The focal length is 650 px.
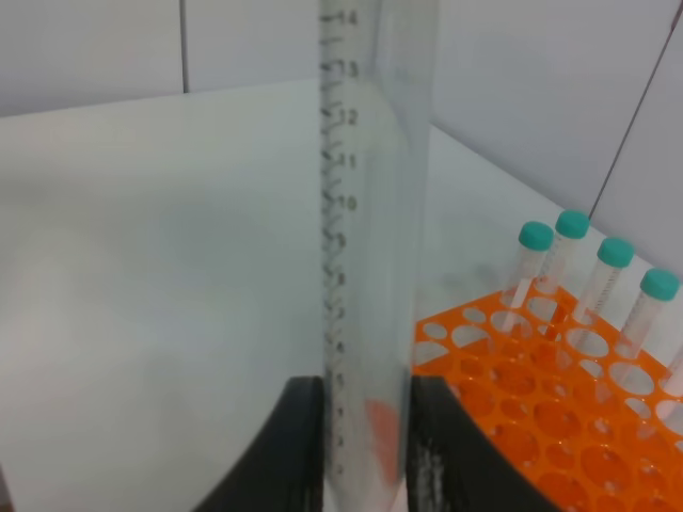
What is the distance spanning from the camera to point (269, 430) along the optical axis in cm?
9.5

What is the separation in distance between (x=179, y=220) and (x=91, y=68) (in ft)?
0.886

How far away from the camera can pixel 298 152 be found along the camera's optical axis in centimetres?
72.6

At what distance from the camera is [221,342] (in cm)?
47.7

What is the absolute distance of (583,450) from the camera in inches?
14.68

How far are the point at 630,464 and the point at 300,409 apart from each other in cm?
33.2

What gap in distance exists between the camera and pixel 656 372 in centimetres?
43.3

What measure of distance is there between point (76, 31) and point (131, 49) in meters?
0.063

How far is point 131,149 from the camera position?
2.227 feet

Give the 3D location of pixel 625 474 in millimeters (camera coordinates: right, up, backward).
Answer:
(157, -121, -366)

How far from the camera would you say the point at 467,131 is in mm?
786

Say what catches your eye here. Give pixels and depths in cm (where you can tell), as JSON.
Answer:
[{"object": "tube", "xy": [368, 245]}, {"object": "rack", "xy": [535, 404], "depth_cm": 39.4}]

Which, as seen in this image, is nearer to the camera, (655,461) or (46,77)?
(655,461)

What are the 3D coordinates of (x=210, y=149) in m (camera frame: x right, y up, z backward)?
(-0.143, 0.116, -0.703)

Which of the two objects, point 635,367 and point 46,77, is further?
point 46,77

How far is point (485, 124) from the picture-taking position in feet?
2.491

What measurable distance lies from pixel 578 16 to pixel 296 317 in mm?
392

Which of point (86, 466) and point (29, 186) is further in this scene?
point (29, 186)
